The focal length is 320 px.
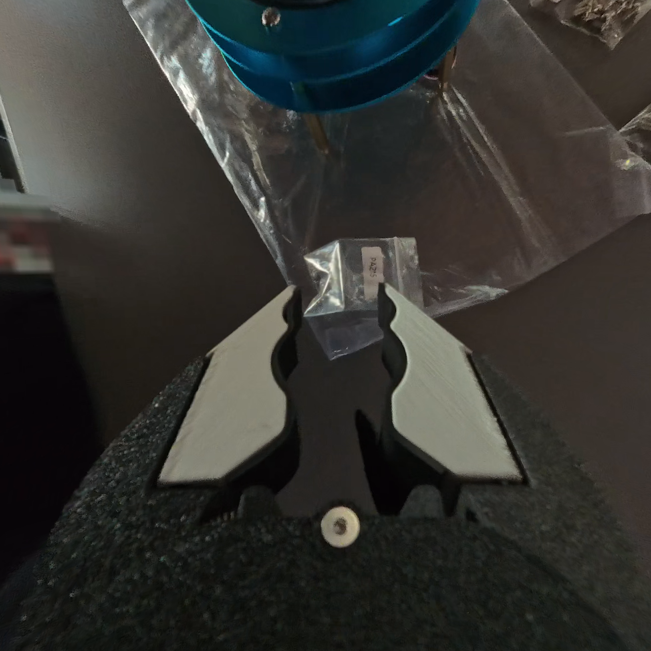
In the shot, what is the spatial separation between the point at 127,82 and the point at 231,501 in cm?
27.7

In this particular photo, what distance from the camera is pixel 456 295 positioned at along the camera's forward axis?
159mm

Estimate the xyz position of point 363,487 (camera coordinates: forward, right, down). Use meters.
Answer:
(0.164, 0.020, 0.082)

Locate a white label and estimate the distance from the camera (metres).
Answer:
(372, 273), 0.150 metres

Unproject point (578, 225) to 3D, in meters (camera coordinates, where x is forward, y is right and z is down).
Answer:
(0.147, 0.122, -0.048)

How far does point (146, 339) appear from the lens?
0.672 feet

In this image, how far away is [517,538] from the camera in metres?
0.052

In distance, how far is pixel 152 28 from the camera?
0.221 m

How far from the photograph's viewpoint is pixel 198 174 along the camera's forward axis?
20.4 centimetres

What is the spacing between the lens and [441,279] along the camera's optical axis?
16.1 centimetres

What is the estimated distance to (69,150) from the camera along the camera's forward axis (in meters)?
0.232

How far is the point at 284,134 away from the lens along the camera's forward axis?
0.625 feet

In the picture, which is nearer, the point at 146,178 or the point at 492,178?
the point at 492,178

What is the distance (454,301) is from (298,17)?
0.424 feet

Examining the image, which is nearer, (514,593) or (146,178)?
(514,593)

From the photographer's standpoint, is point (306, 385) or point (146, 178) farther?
point (146, 178)

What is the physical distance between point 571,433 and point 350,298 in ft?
0.388

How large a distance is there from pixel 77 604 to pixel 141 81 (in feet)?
0.915

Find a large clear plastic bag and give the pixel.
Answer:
[438, 169]
